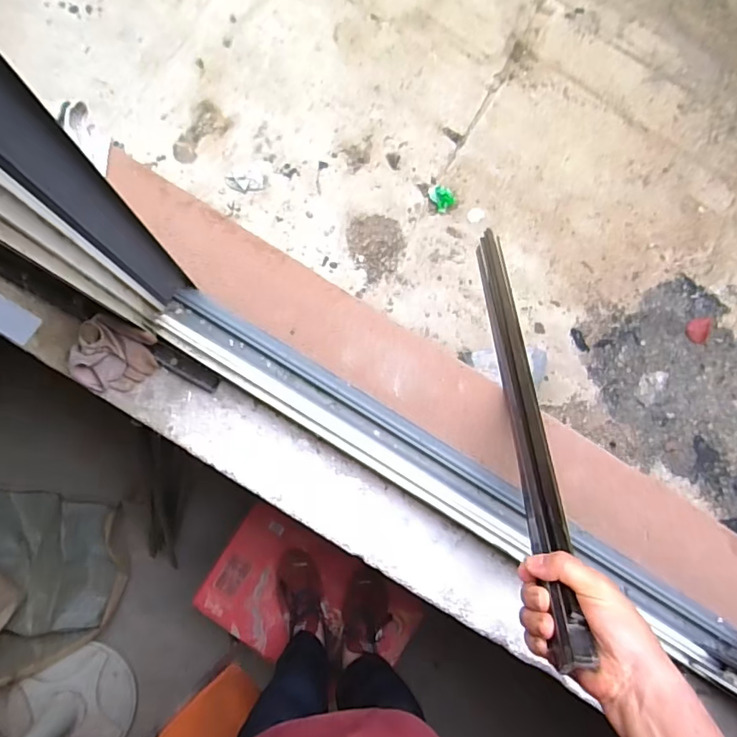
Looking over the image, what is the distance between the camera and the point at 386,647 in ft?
3.82

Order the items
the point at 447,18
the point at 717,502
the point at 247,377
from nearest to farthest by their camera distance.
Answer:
the point at 247,377
the point at 717,502
the point at 447,18

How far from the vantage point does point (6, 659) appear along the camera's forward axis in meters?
1.43

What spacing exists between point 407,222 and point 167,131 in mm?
824

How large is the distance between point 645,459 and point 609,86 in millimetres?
1370

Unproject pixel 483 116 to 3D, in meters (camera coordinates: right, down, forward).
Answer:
(0.404, -0.885, 1.733)

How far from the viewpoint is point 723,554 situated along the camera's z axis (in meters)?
0.69

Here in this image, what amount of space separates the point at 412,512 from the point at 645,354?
1342 millimetres

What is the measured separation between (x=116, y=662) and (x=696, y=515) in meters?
1.59

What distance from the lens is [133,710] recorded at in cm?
146.4

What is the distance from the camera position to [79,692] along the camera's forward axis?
1.42 metres

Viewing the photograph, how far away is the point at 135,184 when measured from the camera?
0.68 metres

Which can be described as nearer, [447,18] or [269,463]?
[269,463]

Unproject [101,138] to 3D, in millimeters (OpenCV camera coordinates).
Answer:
(-389, -335, 717)

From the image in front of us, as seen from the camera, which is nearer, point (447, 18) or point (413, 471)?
point (413, 471)

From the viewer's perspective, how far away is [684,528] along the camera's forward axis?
0.69m

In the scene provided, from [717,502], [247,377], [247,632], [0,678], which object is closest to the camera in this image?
[247,377]

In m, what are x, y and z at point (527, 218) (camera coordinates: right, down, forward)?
(0.537, -0.506, 1.662)

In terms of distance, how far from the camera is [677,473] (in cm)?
157.9

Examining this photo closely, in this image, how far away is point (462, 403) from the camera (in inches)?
26.98

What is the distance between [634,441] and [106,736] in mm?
1816

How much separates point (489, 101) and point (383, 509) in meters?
1.64

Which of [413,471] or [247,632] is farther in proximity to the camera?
[247,632]
